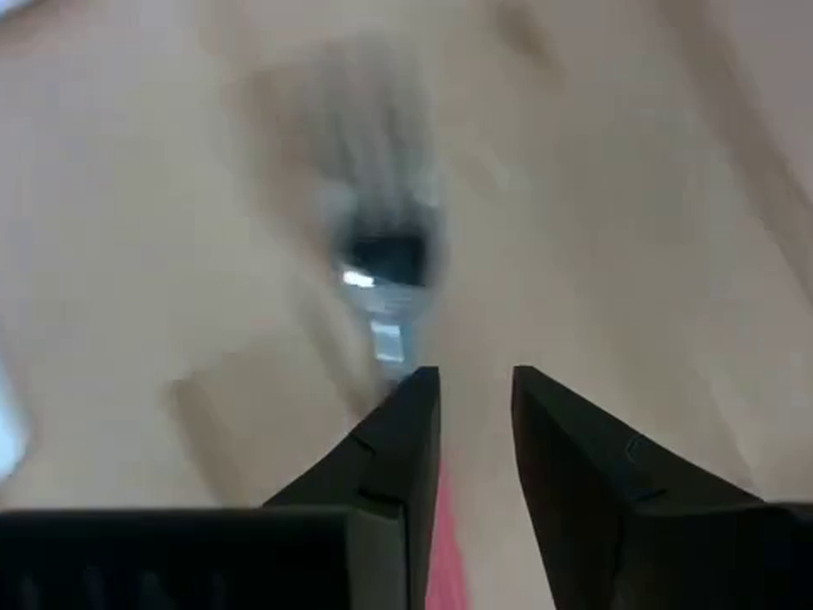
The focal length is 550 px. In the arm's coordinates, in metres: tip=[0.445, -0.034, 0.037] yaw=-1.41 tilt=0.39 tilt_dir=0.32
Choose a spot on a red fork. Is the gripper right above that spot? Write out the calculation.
Red fork: at (390, 288)
Spot straight below the gripper: (485, 373)
Offset right in the image ≈ -0.025 m
Offset up in the image ≈ 0.022 m
Image right, in the arm's axes = (cos(yaw), sin(yaw)) = (cos(-1.41), sin(-1.41)) = (0.160, -0.987)
Image up, in the arm's axes = (-sin(yaw), cos(yaw)) = (0.987, 0.160)
Move = offset right × image right + offset up × image up = -0.025 × (0.160, -0.987) + 0.022 × (0.987, 0.160) = (0.018, 0.028) m
Goal = tip + move = (0.445, -0.034) + (0.018, 0.028) = (0.463, -0.006) m
Distance to move = √(0.018² + 0.028²) = 0.033 m
Lined up (within 0.02 m)? 0.033 ≥ 0.02, so no
